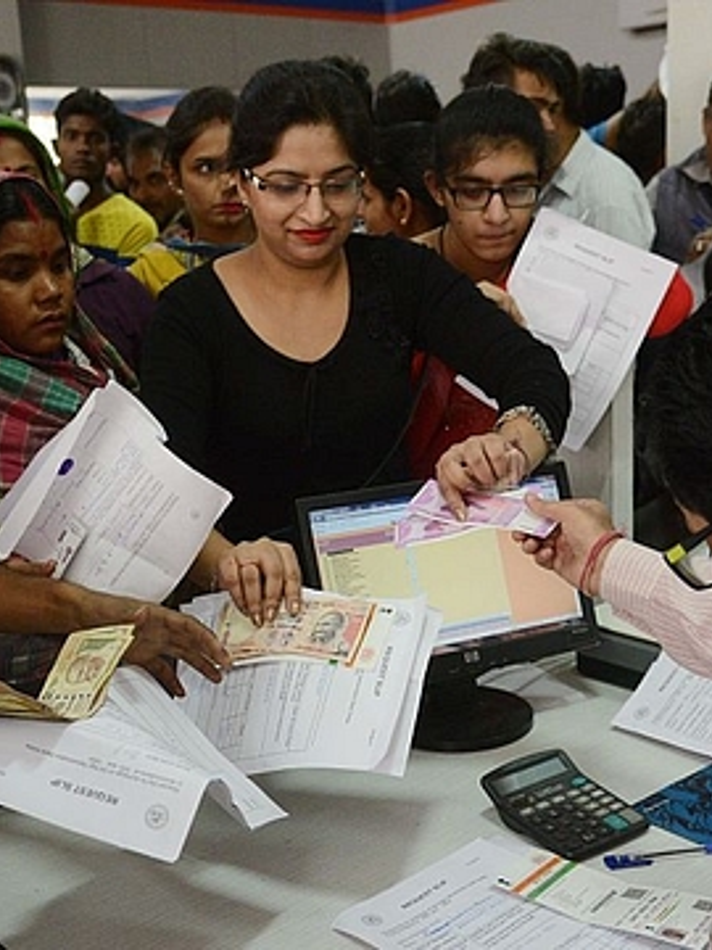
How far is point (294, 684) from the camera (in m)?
1.28
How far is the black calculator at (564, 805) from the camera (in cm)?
128.4
